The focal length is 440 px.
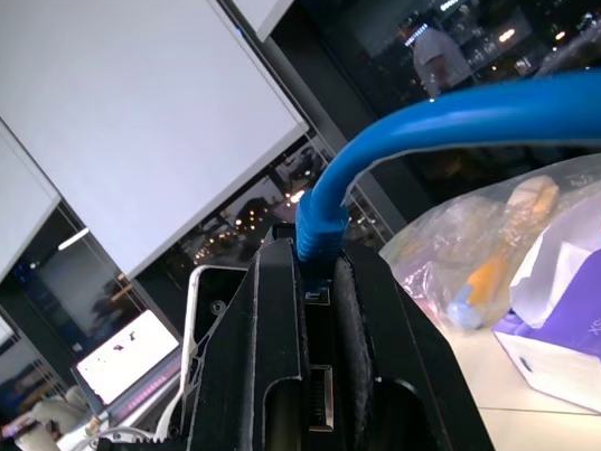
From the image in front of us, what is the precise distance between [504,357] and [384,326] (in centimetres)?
39.5

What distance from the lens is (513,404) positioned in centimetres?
35.7

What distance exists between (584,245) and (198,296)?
27.7 centimetres

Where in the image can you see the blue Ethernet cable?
(462, 115)

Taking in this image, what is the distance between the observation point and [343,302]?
0.258 feet

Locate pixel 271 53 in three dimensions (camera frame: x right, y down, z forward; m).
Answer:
(-0.067, -0.391, 0.998)

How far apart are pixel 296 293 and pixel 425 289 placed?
1.487 ft

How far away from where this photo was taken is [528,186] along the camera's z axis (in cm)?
52.4

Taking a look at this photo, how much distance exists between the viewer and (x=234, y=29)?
0.98m

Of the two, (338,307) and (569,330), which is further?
(569,330)

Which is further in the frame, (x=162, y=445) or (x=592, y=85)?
(x=162, y=445)

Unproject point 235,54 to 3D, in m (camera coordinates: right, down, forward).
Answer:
(-0.149, -0.391, 1.001)

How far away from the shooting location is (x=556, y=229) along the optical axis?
322 millimetres

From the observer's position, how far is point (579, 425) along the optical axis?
300 mm

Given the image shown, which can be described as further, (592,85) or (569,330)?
(569,330)

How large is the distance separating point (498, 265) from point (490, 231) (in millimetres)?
59

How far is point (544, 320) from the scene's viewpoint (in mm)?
307

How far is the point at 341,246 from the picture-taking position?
0.275 feet
